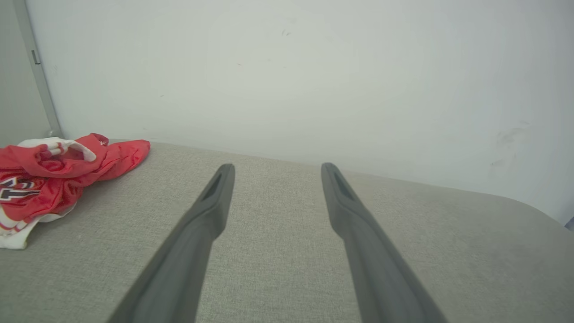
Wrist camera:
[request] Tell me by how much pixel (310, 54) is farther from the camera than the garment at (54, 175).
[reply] 33 centimetres
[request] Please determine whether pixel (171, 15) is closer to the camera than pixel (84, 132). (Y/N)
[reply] Y
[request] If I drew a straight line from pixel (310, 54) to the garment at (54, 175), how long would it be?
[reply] 53 centimetres
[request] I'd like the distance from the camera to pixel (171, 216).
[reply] 28 centimetres
